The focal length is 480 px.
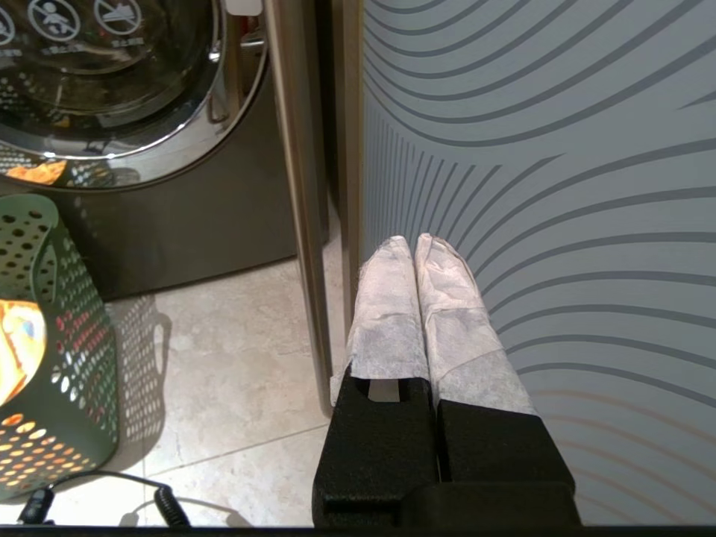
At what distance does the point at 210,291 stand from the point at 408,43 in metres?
0.795

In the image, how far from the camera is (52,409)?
0.606 metres

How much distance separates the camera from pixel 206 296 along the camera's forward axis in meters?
0.978

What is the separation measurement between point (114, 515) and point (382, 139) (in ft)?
2.304

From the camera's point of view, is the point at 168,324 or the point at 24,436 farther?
the point at 168,324

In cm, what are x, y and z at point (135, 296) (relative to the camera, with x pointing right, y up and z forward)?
(-44.1, -5.4, 97.1)

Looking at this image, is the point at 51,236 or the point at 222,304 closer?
the point at 51,236

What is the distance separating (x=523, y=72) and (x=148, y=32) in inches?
23.77

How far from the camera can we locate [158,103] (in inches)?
27.65

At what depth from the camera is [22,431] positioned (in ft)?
1.924

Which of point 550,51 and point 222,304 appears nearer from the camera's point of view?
point 550,51

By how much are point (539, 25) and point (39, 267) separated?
0.678 m

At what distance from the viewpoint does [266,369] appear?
34.66 inches

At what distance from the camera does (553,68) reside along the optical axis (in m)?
0.173

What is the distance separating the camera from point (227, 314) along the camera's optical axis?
3.125 ft

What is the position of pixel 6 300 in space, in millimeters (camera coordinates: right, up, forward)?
(-608, -55, 851)

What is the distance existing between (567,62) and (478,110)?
0.064 metres

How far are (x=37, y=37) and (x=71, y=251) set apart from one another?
295 mm

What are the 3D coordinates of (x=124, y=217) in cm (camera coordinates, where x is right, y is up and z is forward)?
(-39.1, 8.6, 82.0)

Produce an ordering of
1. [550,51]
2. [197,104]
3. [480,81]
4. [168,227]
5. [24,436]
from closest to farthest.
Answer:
[550,51]
[480,81]
[24,436]
[197,104]
[168,227]

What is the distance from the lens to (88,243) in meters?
0.842

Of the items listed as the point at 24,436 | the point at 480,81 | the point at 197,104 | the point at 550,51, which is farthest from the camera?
the point at 197,104

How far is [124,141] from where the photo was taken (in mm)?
724
